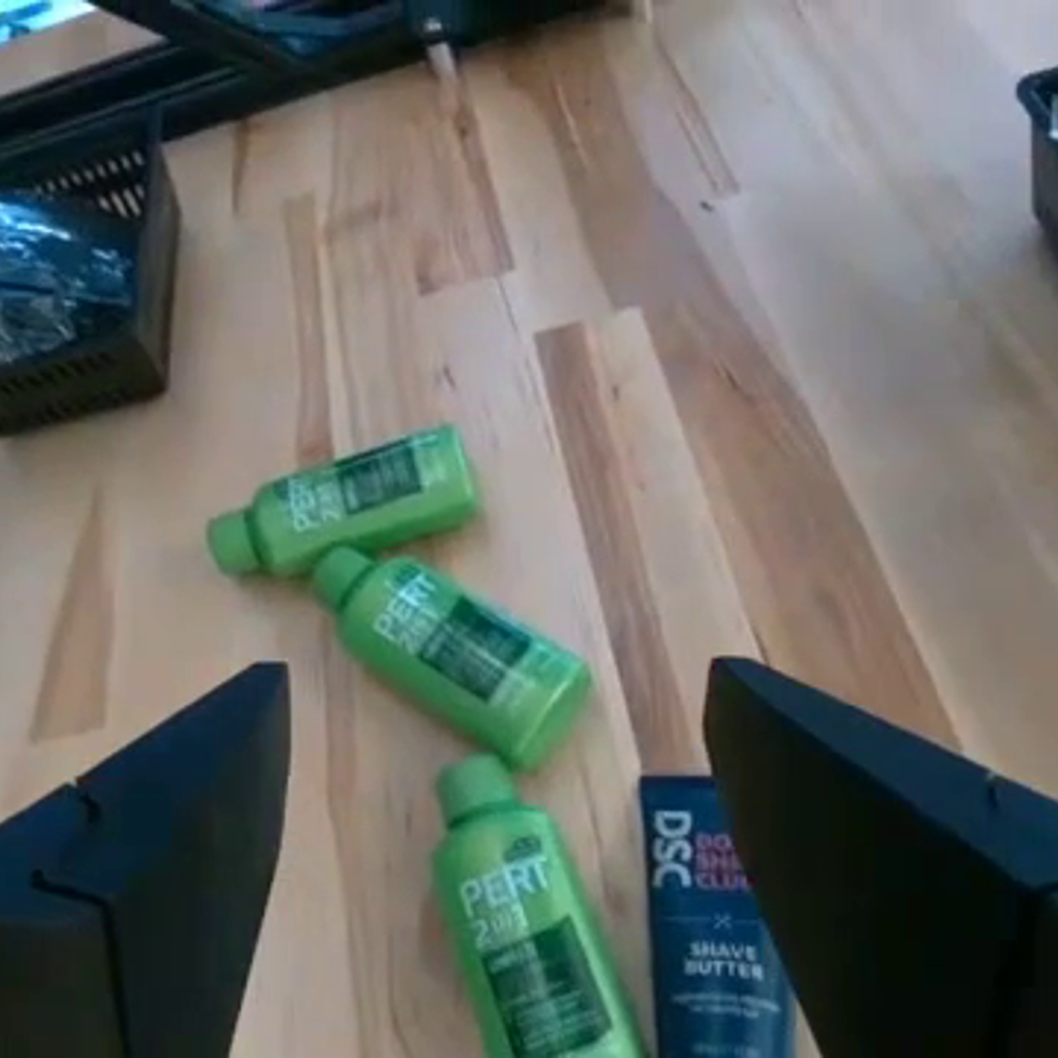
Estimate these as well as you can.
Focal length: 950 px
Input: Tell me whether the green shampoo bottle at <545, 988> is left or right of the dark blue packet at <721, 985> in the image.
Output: Left
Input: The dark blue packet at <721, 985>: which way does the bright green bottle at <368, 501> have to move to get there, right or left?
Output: Right
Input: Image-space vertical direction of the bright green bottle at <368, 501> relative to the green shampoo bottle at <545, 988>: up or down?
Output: Up
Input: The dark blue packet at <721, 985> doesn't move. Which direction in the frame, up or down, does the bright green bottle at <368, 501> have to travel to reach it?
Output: Down
